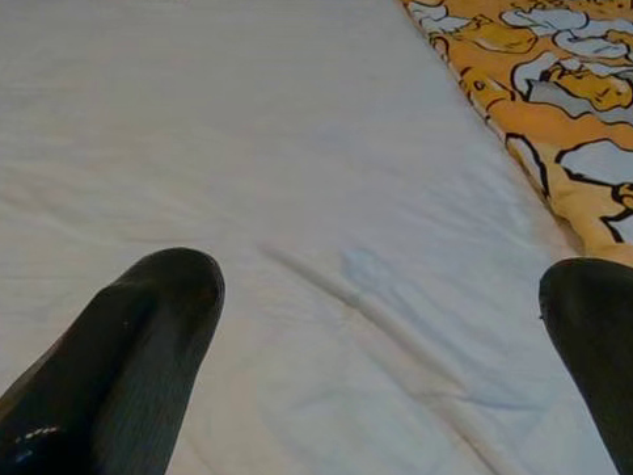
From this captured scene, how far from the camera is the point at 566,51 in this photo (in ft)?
2.281

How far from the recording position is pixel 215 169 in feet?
1.540

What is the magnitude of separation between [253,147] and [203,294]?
42.2cm

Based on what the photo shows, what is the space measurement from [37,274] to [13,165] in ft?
0.531

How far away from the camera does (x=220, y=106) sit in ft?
1.885

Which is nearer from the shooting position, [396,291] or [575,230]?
[396,291]

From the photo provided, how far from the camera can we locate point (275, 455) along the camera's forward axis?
0.851 feet

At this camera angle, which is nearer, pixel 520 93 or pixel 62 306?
pixel 62 306

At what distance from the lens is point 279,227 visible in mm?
402

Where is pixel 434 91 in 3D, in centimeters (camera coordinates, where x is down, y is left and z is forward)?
(-17.2, -13.9, 61.3)

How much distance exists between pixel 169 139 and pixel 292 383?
30.8cm

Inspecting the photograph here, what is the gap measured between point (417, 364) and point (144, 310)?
0.251 m

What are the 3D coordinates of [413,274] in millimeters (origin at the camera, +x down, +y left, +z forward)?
(26, -67, 361)

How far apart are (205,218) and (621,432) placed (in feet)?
1.185

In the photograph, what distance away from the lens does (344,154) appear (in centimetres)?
49.6

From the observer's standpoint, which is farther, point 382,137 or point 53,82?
point 53,82

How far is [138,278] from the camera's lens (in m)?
0.083

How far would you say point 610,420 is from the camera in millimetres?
78

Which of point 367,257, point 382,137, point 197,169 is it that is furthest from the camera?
point 382,137

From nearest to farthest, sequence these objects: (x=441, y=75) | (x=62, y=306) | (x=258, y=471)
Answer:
(x=258, y=471) < (x=62, y=306) < (x=441, y=75)

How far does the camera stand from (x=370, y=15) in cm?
84.4

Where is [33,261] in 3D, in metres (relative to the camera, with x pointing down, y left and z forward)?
(0.016, 0.190, 0.365)

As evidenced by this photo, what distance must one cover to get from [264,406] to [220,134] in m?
0.317
